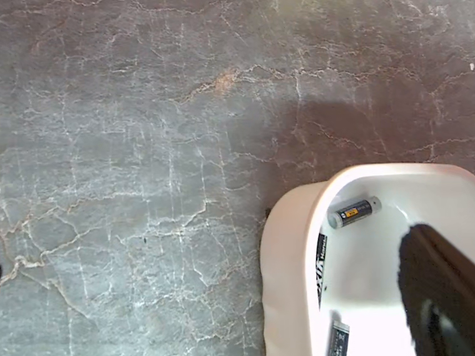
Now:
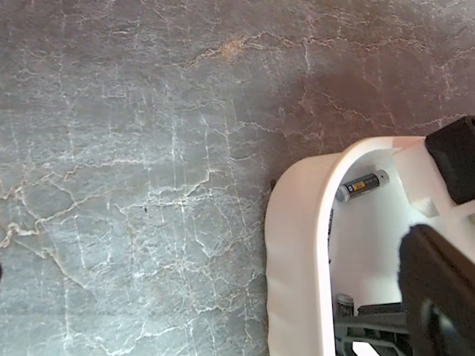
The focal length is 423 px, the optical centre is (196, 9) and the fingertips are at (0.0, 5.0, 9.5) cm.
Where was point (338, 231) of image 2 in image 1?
[332, 258]
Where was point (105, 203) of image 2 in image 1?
[106, 235]
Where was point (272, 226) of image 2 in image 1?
[267, 254]
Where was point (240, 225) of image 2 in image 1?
[237, 254]
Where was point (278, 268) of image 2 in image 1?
[272, 295]
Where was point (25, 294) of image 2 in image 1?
[31, 324]
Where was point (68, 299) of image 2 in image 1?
[72, 328]
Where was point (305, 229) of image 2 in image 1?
[295, 256]
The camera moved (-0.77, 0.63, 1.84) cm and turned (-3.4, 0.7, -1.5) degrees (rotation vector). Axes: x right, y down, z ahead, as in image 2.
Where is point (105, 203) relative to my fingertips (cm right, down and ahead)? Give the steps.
Match in image 1: (106, 235)
Lens distortion: small
Corrected for the turn = (106, 235) rotated by (3.4, -0.7, 1.5) degrees = (98, 202)
Shift in x = 98 - 105 = -7 px, too small to triangulate
Estimated depth: about 21.7 cm
Right of the camera: about -4.7 cm
Down from the camera: about 9.3 cm
Offset = (right, down, depth) - fingertips = (-4.7, 9.3, 21.7) - (0.0, 5.0, 9.5) = (-4.7, 4.3, 12.2) cm
If I closed now, would that point be between the fingertips? no
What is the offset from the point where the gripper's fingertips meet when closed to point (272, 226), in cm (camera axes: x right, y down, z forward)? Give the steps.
Match in image 1: (267, 254)
Lens distortion: small
Corrected for the turn = (267, 254) rotated by (3.4, -0.7, 1.5) degrees = (254, 223)
Shift in x = 254 - 272 = -18 px
Pixels from centre = 254 - 196 = 58 px
Depth = (focal length * move right - pixels from centre * move ahead) / shift = (423 * (-0.77) - 58 * 1.84) / (-18) = (-325.71 - 106.72) / (-18) = -432.43 / (-18) = 24.0 cm
Right of the camera: about 4.3 cm
Down from the camera: about 11.6 cm
Offset = (right, down, depth) - fingertips = (4.3, 11.6, 24.0) - (0.0, 5.0, 9.5) = (4.3, 6.6, 14.5) cm
If I closed now, would that point be between the fingertips? no
